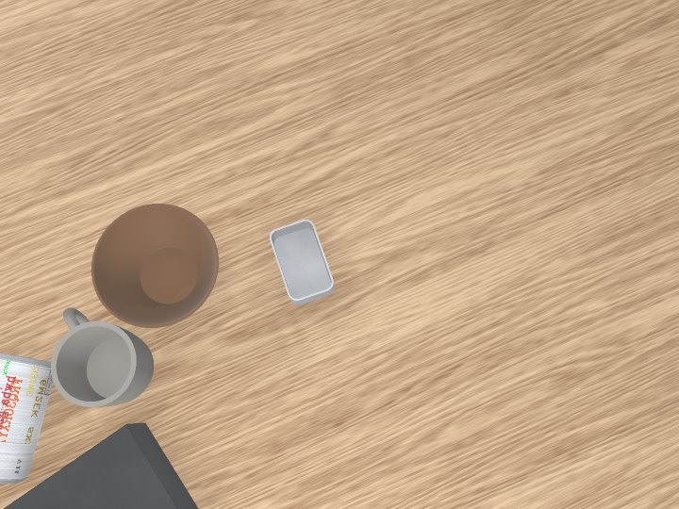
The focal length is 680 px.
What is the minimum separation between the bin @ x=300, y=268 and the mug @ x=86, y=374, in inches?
5.7 in
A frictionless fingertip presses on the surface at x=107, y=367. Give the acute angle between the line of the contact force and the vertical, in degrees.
0 deg
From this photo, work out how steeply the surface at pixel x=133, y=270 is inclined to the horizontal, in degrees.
56 deg
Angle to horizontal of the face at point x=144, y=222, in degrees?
63 deg
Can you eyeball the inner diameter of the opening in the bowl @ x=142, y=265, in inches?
4.5 in
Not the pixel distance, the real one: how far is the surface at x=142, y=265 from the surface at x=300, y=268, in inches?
6.3 in
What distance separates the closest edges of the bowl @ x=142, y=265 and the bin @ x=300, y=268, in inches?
2.2 in
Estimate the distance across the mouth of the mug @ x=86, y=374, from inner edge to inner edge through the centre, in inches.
2.6 in
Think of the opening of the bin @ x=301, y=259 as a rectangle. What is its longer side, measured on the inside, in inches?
2.9 in
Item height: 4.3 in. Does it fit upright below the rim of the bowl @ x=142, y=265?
no
